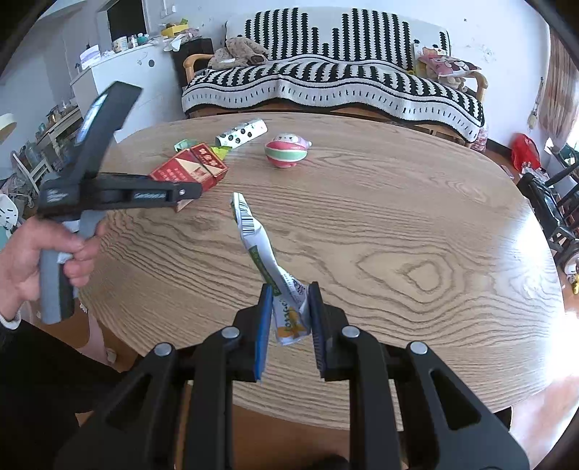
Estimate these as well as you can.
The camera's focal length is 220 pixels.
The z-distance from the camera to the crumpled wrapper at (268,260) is 11.3 cm.
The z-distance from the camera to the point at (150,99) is 118.0 cm.
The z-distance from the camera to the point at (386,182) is 29.6 cm.
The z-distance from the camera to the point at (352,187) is 29.0 cm.
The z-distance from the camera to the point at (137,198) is 14.2 cm.
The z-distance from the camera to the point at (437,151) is 35.9 cm.
